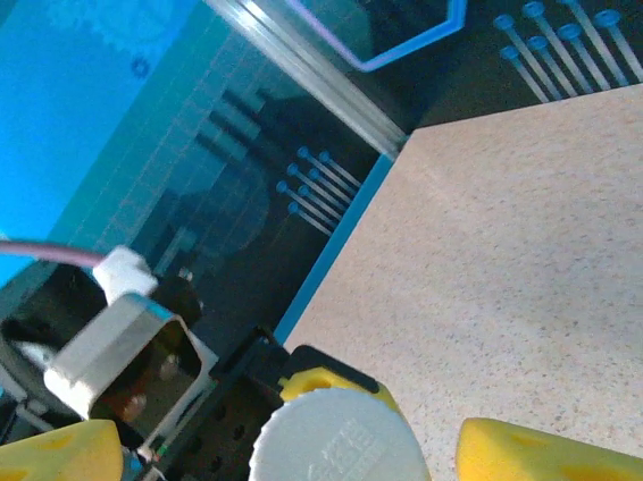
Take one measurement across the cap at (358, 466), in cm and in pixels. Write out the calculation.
True span ≈ 4.1 cm
Endpoints: (250, 466), (425, 466)
Apparent span = 425 - 250 = 175 px
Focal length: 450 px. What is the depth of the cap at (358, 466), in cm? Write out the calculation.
Depth = focal length · true span / apparent span = 450 · 4.1 / 175 = 10.5 cm
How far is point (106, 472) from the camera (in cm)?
8.7
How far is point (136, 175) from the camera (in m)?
0.708
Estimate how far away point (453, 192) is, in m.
0.606
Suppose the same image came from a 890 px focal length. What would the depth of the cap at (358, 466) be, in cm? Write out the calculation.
Depth = focal length · true span / apparent span = 890 · 4.1 / 175 = 20.9 cm
